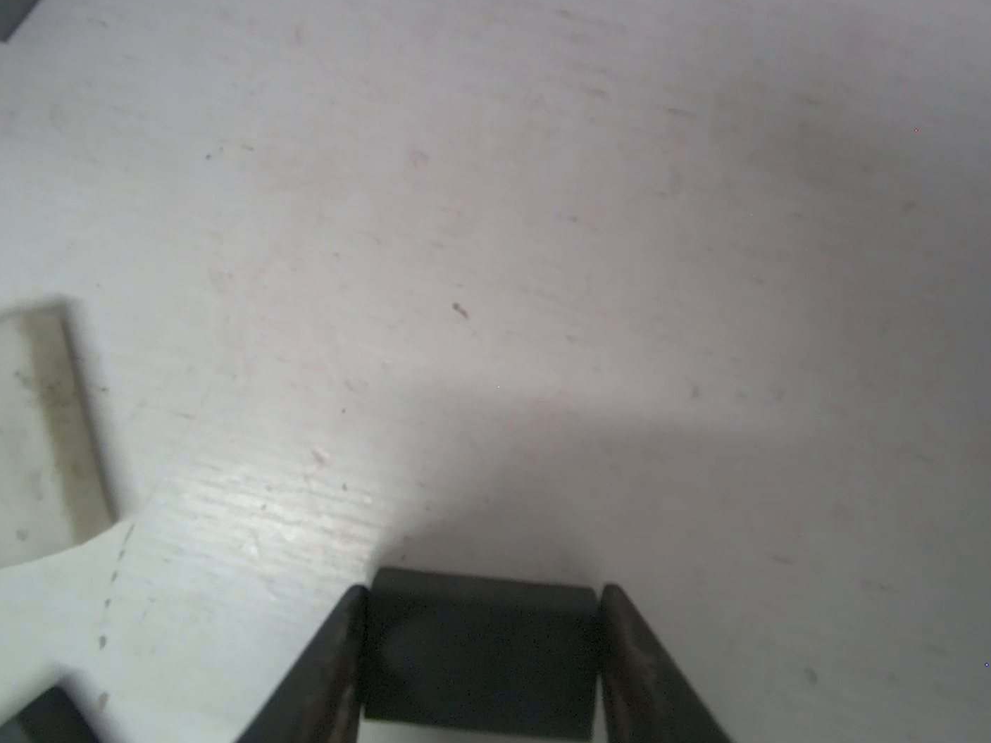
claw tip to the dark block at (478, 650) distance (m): 0.011
